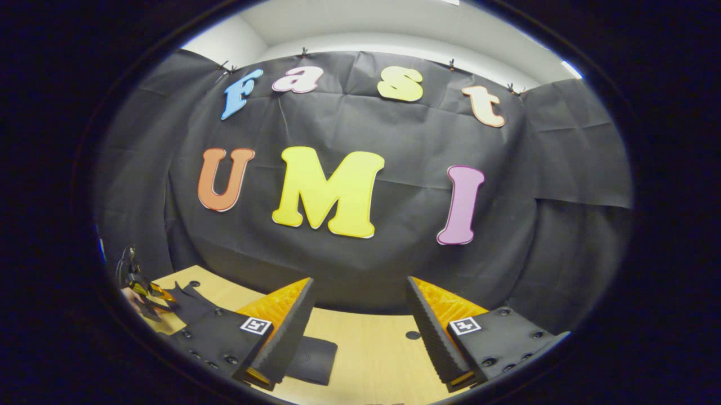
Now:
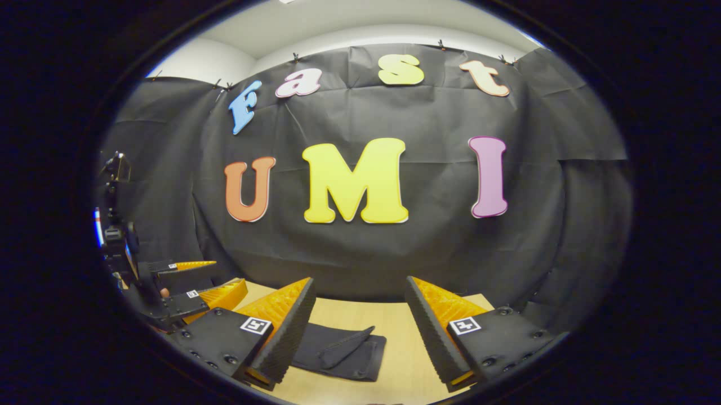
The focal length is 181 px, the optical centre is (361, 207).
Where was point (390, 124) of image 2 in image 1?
[375, 138]
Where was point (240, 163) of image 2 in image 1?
[220, 150]
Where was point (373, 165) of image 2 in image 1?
[349, 177]
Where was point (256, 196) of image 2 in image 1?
[228, 187]
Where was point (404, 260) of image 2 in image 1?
[364, 274]
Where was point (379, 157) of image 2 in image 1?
[357, 170]
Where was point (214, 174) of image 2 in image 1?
[193, 156]
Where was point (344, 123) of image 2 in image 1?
[330, 129]
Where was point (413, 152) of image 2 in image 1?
[391, 170]
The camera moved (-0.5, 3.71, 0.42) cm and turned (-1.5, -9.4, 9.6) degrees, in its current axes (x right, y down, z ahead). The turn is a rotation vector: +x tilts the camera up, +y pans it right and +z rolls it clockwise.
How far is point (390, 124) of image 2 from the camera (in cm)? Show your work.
In image 1: (375, 138)
Lens distortion: too large to triangulate
Estimated depth ≈ 71.8 cm
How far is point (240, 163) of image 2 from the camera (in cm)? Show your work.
In image 1: (220, 150)
Lens distortion: too large to triangulate
Estimated depth ≈ 86.4 cm
